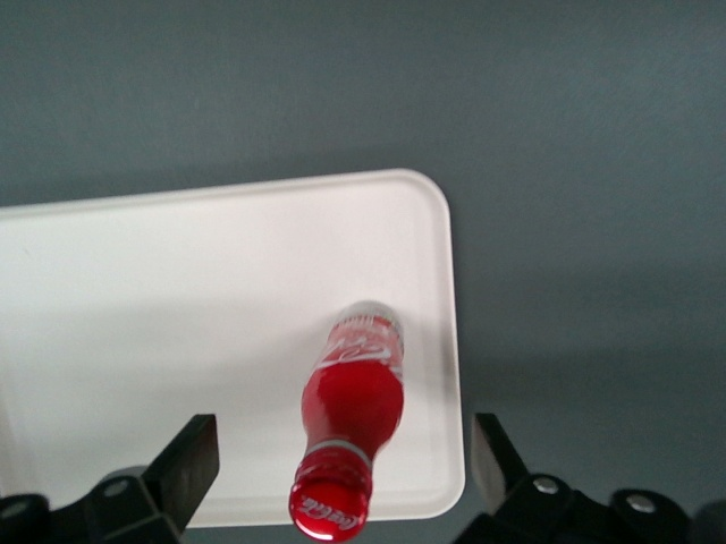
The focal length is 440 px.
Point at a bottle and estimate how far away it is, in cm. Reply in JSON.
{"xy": [354, 390], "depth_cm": 18.7}
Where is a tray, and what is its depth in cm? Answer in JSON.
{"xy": [154, 311], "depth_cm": 31.2}
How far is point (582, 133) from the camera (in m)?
0.28
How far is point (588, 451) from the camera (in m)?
0.32
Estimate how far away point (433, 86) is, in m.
0.28
